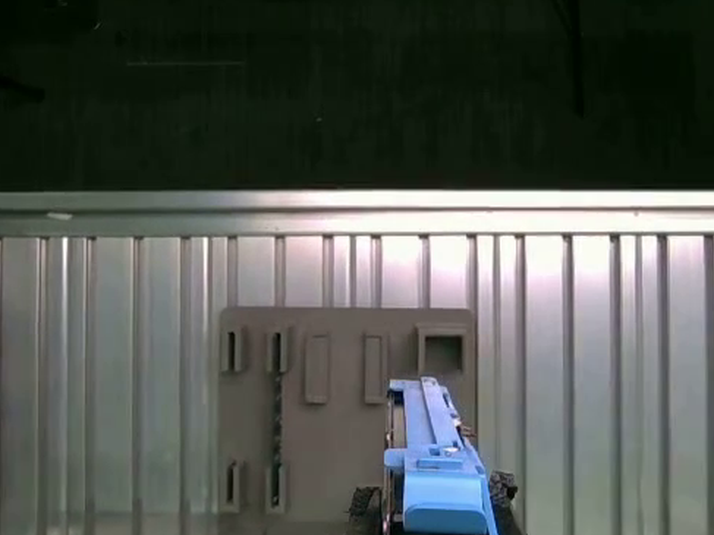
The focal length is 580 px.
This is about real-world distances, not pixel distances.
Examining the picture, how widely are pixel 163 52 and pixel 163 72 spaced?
4.7cm

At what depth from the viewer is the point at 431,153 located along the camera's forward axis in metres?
1.298

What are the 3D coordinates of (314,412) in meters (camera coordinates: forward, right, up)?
(0.469, -0.034, -0.117)

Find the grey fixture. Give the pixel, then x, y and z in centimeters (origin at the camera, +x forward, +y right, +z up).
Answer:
[343,412], at (46.8, -1.0, -11.7)

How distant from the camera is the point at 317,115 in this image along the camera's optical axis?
1.313 m

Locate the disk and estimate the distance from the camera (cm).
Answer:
(425, 424), 19.4 cm

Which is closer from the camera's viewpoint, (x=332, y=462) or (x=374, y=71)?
(x=332, y=462)

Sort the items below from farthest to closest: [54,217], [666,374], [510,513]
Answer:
[54,217], [666,374], [510,513]

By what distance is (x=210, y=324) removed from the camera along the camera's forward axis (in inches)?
19.13

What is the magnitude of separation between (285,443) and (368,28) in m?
1.080

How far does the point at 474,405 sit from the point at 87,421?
320 mm

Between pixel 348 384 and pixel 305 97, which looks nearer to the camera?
pixel 348 384

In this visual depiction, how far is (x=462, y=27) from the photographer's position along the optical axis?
1.292 meters

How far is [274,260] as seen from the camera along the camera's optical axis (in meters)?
0.485

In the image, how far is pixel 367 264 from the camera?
1.574 feet

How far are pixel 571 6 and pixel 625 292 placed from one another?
940mm

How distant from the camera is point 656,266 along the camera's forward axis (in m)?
0.465

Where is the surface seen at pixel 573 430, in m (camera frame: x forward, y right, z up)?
(0.466, 0.178, -0.134)

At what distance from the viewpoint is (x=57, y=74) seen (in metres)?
1.347
